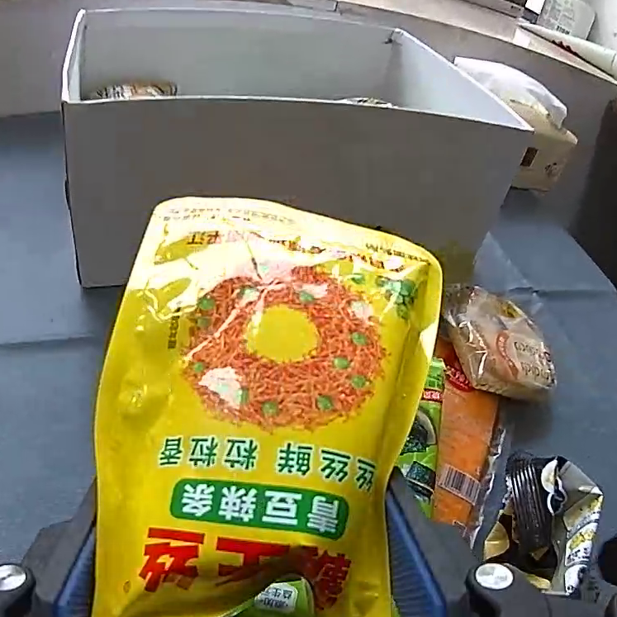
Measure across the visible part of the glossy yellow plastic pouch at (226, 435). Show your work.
Physical size ≈ 6.4 cm
Edge pixels: (95, 416), (395, 461)
Apparent size = √((395 − 95)² + (461 − 416)²) = 303 px
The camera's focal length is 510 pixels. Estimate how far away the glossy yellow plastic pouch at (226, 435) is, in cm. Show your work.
Distance from the camera = focal length × physical size ÷ apparent size = 510 × 6.4 ÷ 303 = 10.8 cm
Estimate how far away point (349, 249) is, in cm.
11.9
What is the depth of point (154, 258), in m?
0.111
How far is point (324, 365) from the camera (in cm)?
10.6
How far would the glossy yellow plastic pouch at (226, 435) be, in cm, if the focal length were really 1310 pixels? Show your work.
Distance from the camera = focal length × physical size ÷ apparent size = 1310 × 6.4 ÷ 303 = 27.7 cm
